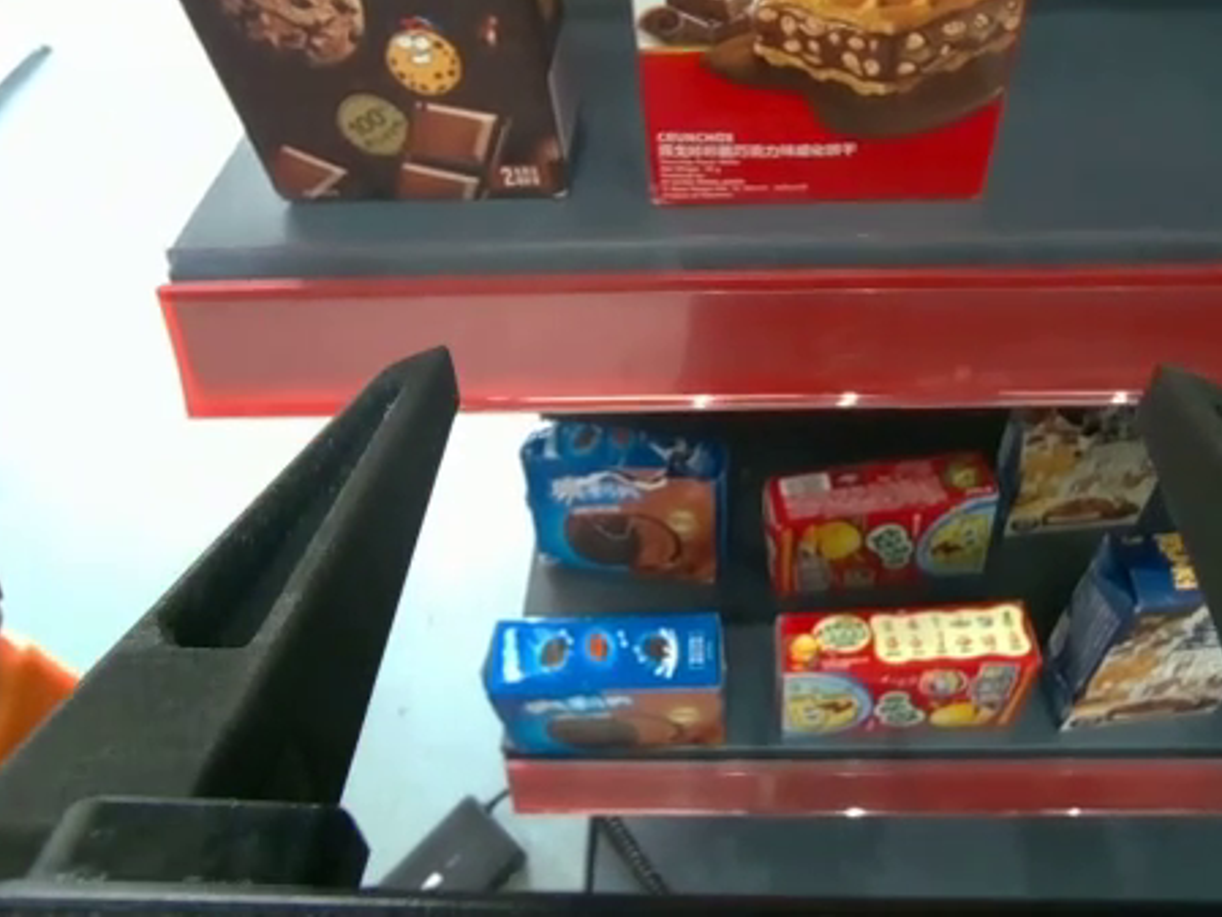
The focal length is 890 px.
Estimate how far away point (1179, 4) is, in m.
0.326
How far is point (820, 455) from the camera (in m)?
0.619
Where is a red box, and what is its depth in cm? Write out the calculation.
Position in the image: (918, 668)
Endpoints: (782, 676), (1038, 662)
Size in pixels = sqrt((1038 - 782)**2 + (676 - 662)**2) = 256 px
True size ~ 14.7 cm
Depth = focal length * true size / size in pixels = 890 * 14.7 / 256 = 51.1 cm
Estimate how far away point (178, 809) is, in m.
0.066
